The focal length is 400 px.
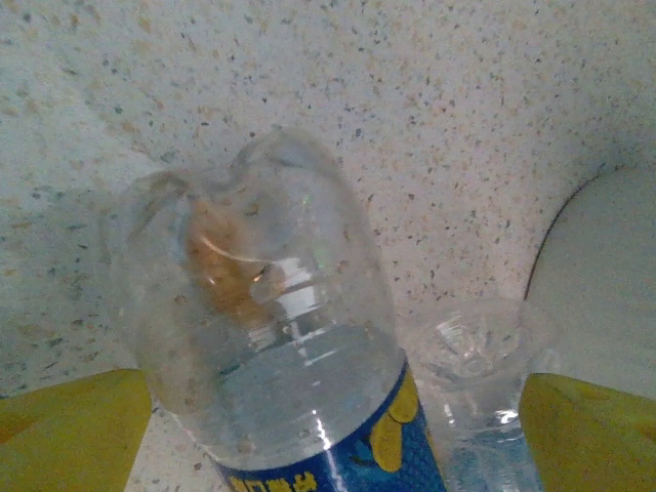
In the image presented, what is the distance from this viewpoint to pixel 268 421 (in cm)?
8.6

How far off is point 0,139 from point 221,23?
0.233 ft

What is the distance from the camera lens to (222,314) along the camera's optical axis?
0.094 metres

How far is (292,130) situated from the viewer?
0.460ft

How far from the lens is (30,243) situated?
0.337ft

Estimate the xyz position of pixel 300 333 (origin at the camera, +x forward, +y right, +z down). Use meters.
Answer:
(0.091, -0.006, 0.020)

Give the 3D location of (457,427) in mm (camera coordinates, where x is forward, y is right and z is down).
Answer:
(172, 56, 79)

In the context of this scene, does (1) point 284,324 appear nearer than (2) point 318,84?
Yes

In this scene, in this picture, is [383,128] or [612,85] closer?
[383,128]

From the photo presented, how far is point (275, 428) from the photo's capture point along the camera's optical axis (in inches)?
3.37

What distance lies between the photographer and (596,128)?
24.5 centimetres

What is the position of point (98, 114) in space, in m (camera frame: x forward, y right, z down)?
(0.110, -0.064, -0.036)

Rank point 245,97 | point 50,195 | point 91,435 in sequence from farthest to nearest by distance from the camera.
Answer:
point 245,97
point 50,195
point 91,435

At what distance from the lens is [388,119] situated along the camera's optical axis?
16.2 centimetres

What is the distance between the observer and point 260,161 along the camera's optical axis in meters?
0.130

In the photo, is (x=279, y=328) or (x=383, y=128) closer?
(x=279, y=328)

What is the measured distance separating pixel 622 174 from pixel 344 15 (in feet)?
0.598

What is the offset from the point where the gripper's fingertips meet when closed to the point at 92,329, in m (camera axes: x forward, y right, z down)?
(0.017, -0.067, -0.011)

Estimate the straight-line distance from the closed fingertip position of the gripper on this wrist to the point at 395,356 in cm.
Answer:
1.7

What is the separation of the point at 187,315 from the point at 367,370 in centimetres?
4.5

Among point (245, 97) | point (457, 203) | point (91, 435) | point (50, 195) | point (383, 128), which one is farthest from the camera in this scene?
point (457, 203)

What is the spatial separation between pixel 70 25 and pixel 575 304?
221 millimetres

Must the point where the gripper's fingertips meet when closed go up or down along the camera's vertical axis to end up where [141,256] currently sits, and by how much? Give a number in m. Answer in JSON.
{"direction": "up", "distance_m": 0.031}

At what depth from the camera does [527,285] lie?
21.2cm

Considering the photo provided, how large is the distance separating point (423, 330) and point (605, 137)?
0.612ft

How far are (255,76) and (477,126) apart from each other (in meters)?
0.110

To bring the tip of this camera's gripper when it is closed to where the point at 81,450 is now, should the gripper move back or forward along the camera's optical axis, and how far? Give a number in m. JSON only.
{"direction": "back", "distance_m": 0.022}
